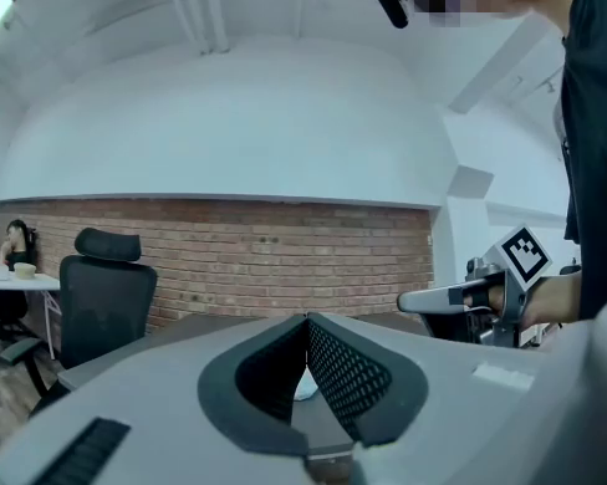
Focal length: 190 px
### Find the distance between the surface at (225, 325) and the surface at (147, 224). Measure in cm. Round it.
85 centimeters

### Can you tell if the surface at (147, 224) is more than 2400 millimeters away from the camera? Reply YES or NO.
NO

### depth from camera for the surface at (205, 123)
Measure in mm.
1014 millimeters

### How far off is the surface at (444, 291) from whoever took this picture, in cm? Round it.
19 centimeters

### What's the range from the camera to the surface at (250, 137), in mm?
1022 millimeters

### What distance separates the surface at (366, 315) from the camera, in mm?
1068 millimeters

